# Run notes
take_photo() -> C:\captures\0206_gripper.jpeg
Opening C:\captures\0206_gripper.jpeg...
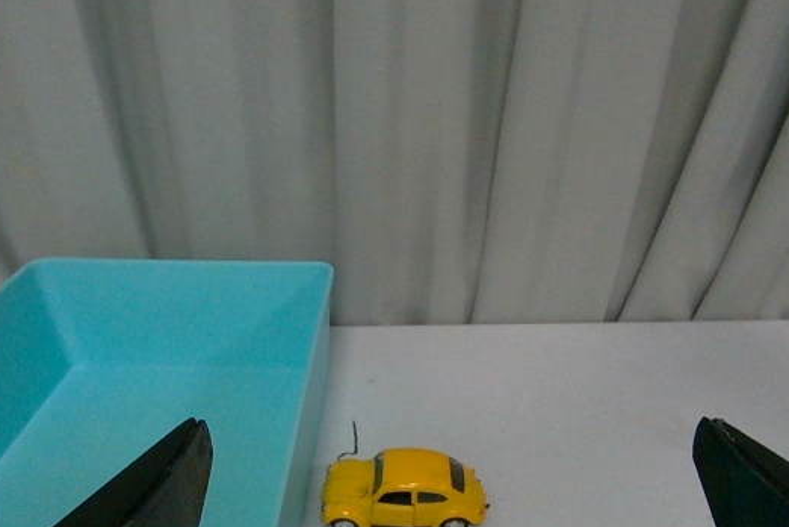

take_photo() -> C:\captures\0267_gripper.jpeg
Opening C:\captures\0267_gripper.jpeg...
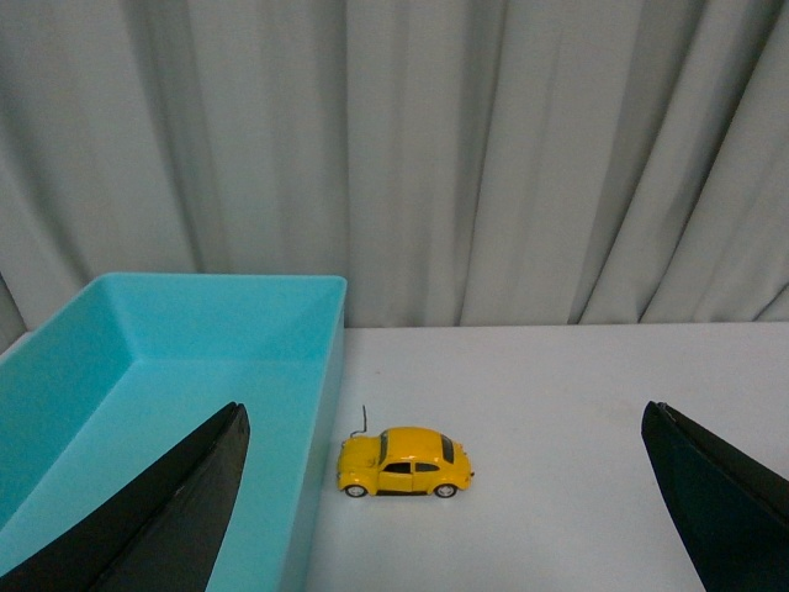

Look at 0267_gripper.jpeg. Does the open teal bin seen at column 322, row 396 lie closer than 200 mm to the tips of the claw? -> no
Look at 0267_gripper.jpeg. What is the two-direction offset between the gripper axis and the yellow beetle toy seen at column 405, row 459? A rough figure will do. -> Roughly 1 mm left and 213 mm down.
